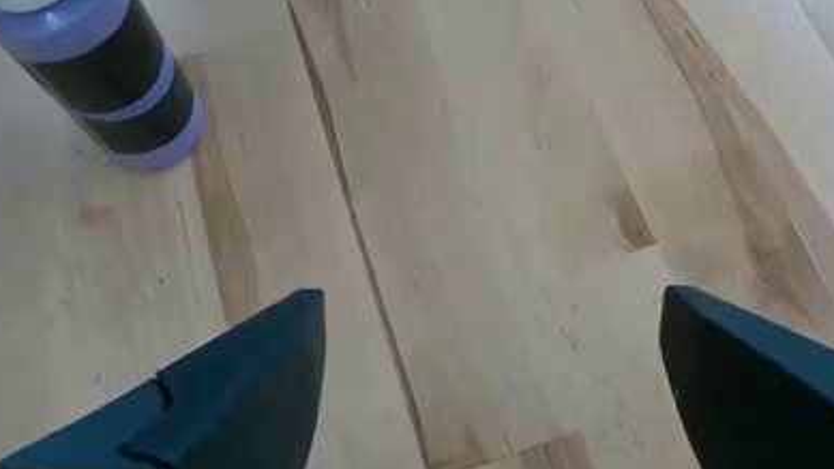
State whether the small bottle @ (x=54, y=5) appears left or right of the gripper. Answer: left
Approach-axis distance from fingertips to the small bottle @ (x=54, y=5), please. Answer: about 2.5 inches
